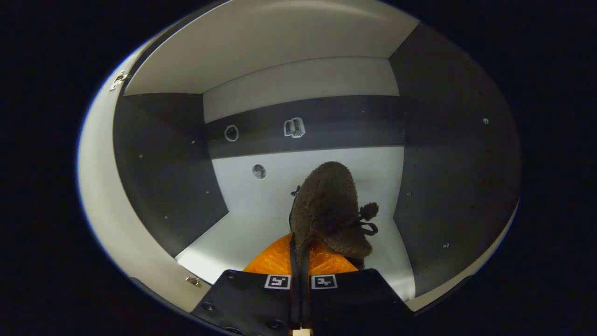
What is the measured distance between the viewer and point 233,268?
0.213 m

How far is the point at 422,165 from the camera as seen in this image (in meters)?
0.188

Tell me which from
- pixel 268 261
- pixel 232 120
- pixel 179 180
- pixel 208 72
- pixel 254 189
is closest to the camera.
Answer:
pixel 268 261

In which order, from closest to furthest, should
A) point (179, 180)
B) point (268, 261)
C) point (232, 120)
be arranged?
point (268, 261) → point (179, 180) → point (232, 120)

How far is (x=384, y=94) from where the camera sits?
233mm

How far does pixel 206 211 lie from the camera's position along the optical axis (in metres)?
0.349

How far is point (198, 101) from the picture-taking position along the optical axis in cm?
30.8

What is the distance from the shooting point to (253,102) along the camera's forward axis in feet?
0.985

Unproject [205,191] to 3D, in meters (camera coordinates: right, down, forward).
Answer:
(-0.262, 0.063, 0.357)

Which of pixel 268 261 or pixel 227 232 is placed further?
pixel 227 232

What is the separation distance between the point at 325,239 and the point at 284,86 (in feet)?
1.057

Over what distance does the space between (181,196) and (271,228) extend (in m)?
0.245

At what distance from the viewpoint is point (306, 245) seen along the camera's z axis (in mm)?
104

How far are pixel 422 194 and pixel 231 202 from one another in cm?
49.3

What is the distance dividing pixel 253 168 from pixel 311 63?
12.46 inches

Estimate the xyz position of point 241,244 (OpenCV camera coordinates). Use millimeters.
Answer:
(-135, 192, 290)

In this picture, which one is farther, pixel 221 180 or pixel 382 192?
pixel 221 180

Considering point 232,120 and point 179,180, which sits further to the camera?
point 232,120

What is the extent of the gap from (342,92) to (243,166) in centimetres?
30.7

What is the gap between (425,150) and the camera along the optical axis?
0.176m

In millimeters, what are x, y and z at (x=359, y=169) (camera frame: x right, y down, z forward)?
(130, -5, 303)

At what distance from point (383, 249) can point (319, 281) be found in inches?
9.83

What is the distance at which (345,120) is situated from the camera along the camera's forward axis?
274mm
